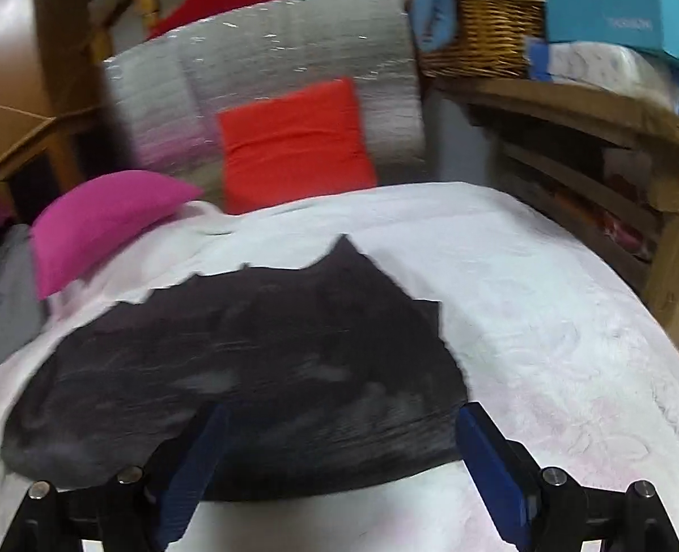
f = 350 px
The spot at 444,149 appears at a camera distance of 1.074 m.
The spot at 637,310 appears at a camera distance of 0.339 m.
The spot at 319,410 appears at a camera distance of 0.239 m.
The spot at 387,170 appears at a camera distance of 1.098 m.
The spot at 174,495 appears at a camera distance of 0.067 m.
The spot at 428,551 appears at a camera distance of 0.180 m.
